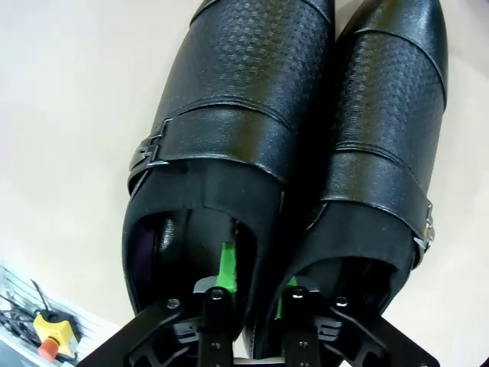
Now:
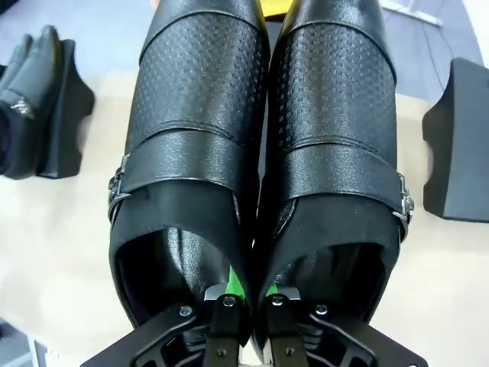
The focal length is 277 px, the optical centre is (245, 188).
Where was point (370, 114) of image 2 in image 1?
moved
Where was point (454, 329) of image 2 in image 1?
[475, 265]
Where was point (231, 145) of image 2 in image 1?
moved
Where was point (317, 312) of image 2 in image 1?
on the gripper
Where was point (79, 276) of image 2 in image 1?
out of view
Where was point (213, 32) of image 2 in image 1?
moved
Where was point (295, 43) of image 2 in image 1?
moved
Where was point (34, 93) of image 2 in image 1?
out of view
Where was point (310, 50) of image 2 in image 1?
moved
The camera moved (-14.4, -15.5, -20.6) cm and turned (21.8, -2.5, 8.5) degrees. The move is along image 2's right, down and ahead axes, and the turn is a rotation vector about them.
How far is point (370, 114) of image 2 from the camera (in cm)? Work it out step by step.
Match in image 1: it moved, so can't triangulate
Depth ≈ 10.8 cm
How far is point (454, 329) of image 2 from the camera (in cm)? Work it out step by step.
Match in image 1: (475, 265)
Lens distortion: too large to triangulate
Depth ≈ 35.1 cm
